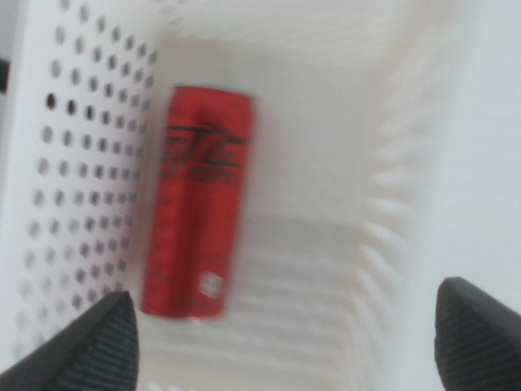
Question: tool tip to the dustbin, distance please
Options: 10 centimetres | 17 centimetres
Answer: 17 centimetres

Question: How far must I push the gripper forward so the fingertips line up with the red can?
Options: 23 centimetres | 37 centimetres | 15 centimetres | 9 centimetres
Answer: 15 centimetres

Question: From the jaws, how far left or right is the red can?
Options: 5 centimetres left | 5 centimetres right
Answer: 5 centimetres left

